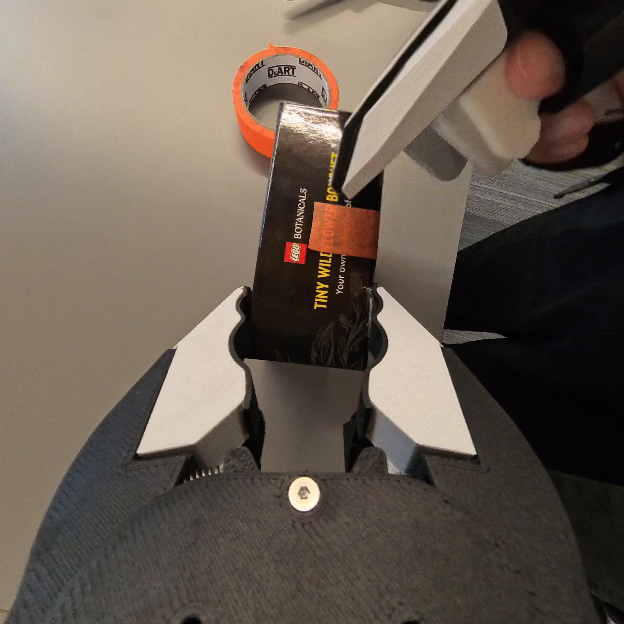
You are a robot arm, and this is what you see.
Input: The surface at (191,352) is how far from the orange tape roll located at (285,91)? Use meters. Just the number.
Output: 0.294
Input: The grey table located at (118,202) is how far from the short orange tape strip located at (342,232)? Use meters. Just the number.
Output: 0.228
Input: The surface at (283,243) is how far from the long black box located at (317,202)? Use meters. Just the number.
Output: 0.027
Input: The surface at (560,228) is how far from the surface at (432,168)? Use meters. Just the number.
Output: 0.276
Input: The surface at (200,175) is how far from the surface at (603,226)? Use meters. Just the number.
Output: 0.385
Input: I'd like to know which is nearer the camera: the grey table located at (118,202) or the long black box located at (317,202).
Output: long black box
